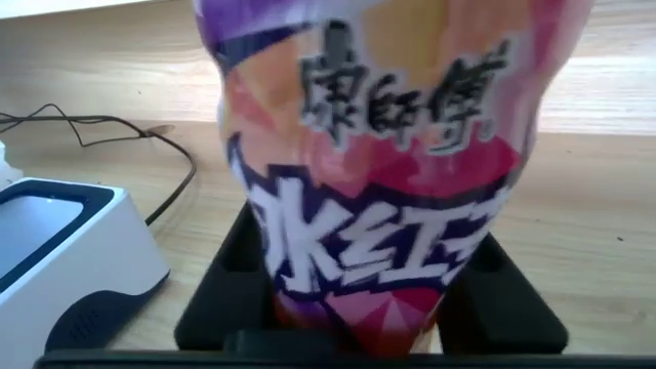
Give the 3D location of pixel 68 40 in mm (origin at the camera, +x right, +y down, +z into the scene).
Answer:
(-376, -209, 489)

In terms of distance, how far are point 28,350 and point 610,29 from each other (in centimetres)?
44.5

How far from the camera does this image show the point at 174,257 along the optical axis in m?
0.24

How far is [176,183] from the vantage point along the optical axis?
1.070 feet

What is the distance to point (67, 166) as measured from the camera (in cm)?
39.9

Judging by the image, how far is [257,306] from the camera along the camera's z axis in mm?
71

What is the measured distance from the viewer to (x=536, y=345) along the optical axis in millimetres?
65

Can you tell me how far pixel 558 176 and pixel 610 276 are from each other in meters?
0.11

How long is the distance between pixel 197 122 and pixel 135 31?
13.8 centimetres

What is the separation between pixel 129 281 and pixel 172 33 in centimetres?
35.6

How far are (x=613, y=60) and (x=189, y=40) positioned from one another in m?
0.45

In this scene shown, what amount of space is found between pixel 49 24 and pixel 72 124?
142 mm

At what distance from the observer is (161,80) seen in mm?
471

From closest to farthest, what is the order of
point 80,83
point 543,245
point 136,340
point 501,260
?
point 501,260
point 136,340
point 543,245
point 80,83

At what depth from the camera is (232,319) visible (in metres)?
0.07

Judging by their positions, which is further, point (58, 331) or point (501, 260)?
point (58, 331)

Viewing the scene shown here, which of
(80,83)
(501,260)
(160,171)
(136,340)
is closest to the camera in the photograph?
(501,260)

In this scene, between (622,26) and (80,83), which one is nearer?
(622,26)

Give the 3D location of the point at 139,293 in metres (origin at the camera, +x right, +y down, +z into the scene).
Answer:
(-0.104, 0.061, 0.187)

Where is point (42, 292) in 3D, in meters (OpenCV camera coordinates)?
(-0.118, 0.045, 0.140)

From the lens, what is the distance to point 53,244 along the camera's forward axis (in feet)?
0.49

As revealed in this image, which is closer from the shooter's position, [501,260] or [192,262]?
[501,260]

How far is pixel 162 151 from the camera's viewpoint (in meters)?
0.40
